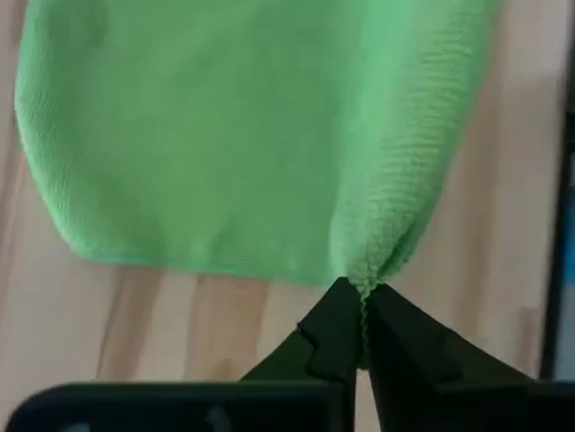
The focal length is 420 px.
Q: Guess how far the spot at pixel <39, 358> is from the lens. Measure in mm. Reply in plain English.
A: The spot at pixel <39, 358> has a depth from the camera of 223 mm.
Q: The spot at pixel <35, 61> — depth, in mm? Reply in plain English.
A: From where the picture was taken, the spot at pixel <35, 61> is about 220 mm away.
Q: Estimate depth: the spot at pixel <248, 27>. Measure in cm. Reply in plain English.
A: From the lens, the spot at pixel <248, 27> is about 25.0 cm away.
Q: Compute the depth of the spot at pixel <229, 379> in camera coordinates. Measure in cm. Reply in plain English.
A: From the viewpoint of this photo, the spot at pixel <229, 379> is 25.0 cm away.
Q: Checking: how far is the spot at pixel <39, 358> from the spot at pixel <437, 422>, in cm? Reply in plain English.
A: The direct distance between the spot at pixel <39, 358> and the spot at pixel <437, 422> works out to 22.9 cm.
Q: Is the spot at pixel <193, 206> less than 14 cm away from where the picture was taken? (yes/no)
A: No.
